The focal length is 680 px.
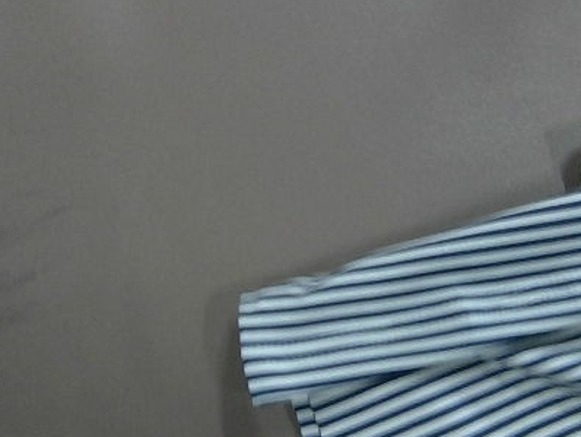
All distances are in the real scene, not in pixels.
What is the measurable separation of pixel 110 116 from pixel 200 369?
0.120m

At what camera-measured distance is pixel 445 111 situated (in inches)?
11.93

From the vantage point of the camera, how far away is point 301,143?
0.298 metres

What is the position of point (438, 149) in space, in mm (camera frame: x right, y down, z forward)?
(65, -30, 297)

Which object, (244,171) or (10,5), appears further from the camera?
(10,5)

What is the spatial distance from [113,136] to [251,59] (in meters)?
0.072

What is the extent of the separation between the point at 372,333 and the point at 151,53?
0.533ft

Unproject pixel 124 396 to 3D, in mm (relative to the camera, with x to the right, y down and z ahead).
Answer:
(-64, 69, 264)

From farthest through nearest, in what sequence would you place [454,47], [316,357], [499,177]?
[454,47] → [499,177] → [316,357]

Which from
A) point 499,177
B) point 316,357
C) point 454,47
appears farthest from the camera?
point 454,47

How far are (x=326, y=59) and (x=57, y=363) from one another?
0.174 meters

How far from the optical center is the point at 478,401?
256 mm

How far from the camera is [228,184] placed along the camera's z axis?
29.3cm

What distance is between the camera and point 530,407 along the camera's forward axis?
255 millimetres

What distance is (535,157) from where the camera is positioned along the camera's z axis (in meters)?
0.296

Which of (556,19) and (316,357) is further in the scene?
(556,19)

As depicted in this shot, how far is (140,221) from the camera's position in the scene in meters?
0.288

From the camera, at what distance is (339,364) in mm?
259

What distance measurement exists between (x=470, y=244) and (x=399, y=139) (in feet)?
0.195

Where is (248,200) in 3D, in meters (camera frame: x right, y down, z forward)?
(-0.018, -0.007, 0.290)

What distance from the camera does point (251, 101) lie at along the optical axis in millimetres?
306

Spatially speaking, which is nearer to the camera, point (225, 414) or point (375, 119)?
point (225, 414)

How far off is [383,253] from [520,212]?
0.188 ft
